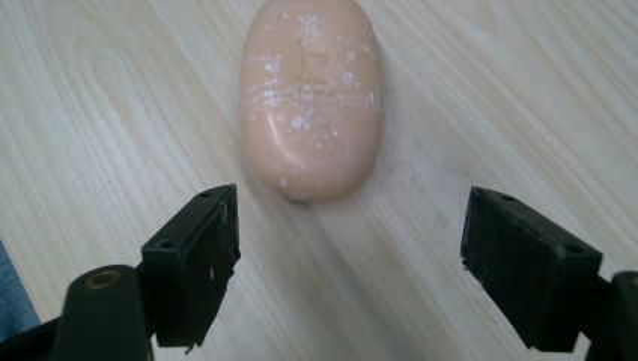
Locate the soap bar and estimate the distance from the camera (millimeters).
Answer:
(x=310, y=97), 120 mm
